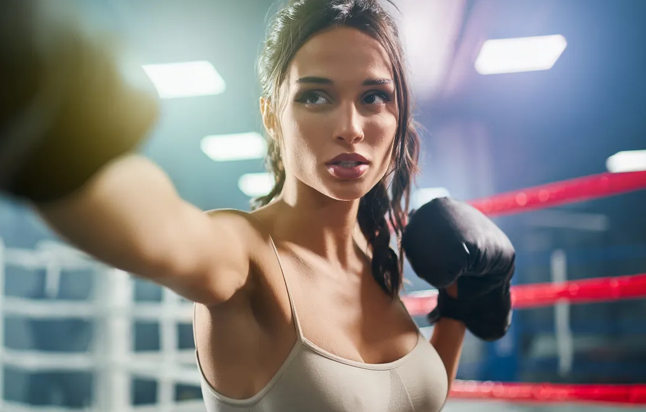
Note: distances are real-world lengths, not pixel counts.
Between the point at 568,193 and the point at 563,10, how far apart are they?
311 centimetres

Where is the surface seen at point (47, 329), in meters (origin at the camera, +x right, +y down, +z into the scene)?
(-1.97, 0.89, 3.55)

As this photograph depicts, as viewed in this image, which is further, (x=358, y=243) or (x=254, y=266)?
(x=358, y=243)

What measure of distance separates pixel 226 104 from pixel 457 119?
260cm

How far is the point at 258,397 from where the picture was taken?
0.63 meters

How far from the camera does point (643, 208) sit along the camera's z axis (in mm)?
5929

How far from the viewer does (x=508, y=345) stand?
4.05m

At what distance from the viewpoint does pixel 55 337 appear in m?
3.57

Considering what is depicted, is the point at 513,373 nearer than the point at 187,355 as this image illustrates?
No

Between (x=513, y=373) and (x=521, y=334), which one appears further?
(x=521, y=334)

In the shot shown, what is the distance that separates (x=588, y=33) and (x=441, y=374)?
4.38 metres

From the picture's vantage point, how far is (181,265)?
428mm

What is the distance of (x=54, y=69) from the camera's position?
0.22 metres

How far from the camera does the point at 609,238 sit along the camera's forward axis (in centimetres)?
627

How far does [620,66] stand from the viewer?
4761mm

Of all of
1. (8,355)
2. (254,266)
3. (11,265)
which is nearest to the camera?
(254,266)

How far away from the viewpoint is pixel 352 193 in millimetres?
645

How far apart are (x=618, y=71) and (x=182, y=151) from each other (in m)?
5.19

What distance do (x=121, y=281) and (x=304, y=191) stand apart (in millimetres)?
2023

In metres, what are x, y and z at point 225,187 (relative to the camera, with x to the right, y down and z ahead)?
(-1.70, -0.32, 8.86)

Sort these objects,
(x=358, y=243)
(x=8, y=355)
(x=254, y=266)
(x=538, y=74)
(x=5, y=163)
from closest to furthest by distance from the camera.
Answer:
(x=5, y=163) → (x=254, y=266) → (x=358, y=243) → (x=8, y=355) → (x=538, y=74)

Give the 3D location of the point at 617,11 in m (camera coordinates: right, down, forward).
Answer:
(2.24, -1.48, 4.08)

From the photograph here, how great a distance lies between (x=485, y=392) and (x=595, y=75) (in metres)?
4.34
